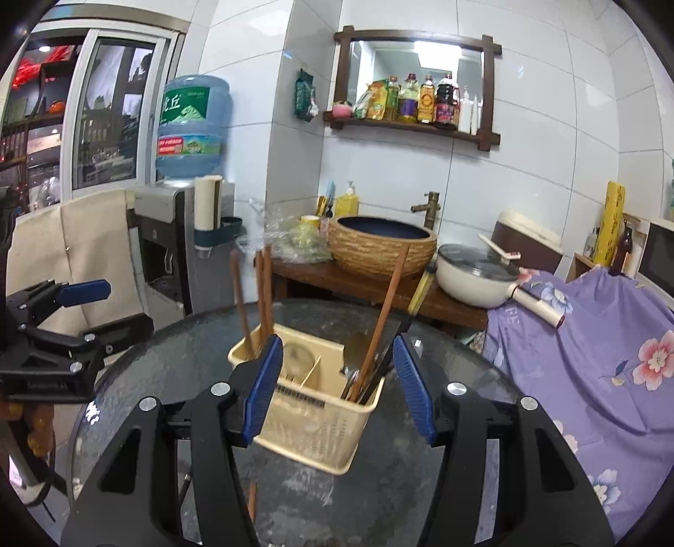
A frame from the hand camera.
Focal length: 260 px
Query: Depth check: which is nearer the camera, the surface at [460, 208] or the surface at [341, 391]?
Result: the surface at [341, 391]
Query: Depth check: which is nearer the camera, the surface at [480, 319] or the surface at [438, 256]?
Result: the surface at [480, 319]
Query: Depth check: which is nearer the camera, the surface at [164, 388] or the surface at [461, 357]?
Result: the surface at [164, 388]
Query: What is the distance between the camera and the surface at [247, 355]?
Result: about 252 mm
Query: Straight-line distance, the surface at [247, 355] to the surface at [438, 256]?
Result: about 661 mm
